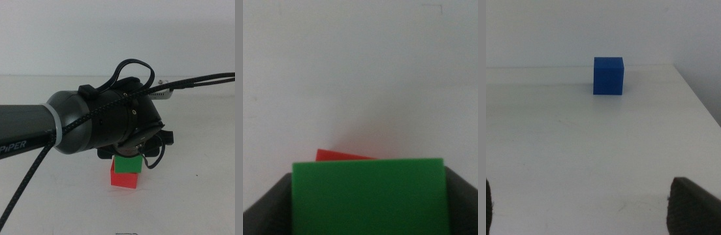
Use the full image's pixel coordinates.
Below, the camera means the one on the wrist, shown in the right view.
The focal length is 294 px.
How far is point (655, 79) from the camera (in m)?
0.573
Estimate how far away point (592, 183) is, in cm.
33.0
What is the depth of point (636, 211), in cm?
29.3
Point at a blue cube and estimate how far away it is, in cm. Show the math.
Pixel: (608, 75)
Endpoints: (608, 57), (608, 95)
Apparent size = 95 - 57 = 38 px
Real size ≈ 6.9 cm
Distance from the camera = focal length · real size / apparent size = 294 · 6.9 / 38 = 53.4 cm
